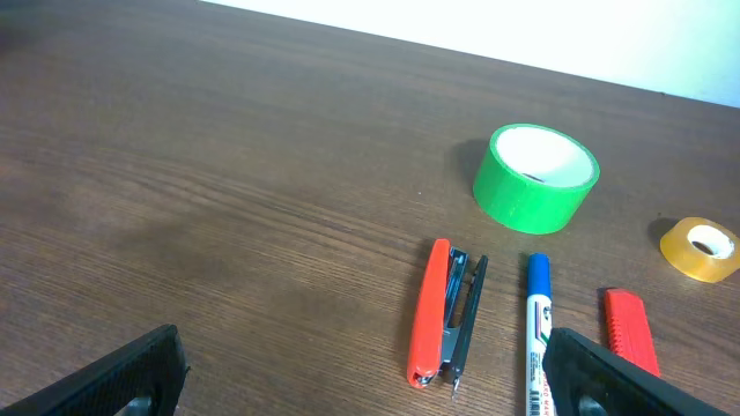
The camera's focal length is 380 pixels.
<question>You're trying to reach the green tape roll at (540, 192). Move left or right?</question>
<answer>Right</answer>
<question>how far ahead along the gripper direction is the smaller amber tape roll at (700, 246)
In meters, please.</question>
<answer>0.203 m</answer>
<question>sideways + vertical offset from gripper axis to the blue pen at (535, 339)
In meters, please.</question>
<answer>Right: 0.104 m, down: 0.099 m</answer>
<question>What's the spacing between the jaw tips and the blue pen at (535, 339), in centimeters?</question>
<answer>17.8 cm</answer>
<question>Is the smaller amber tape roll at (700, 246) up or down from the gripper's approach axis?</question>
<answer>Down</answer>
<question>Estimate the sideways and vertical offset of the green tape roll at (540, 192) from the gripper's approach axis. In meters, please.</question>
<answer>Right: 0.130 m, down: 0.036 m</answer>
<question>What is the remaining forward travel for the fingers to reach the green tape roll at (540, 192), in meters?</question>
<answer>0.190 m</answer>
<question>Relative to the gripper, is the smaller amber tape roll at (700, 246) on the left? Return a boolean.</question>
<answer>False</answer>
